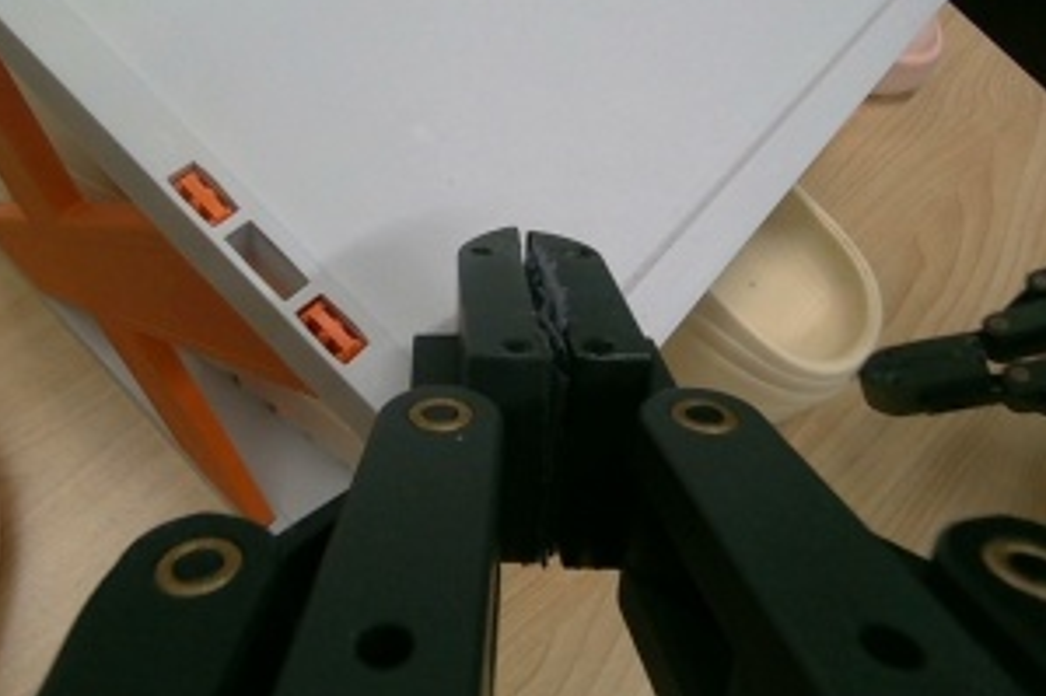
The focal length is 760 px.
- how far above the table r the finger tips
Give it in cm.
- about 17.4 cm
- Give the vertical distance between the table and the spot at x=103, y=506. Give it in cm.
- about 0.0 cm
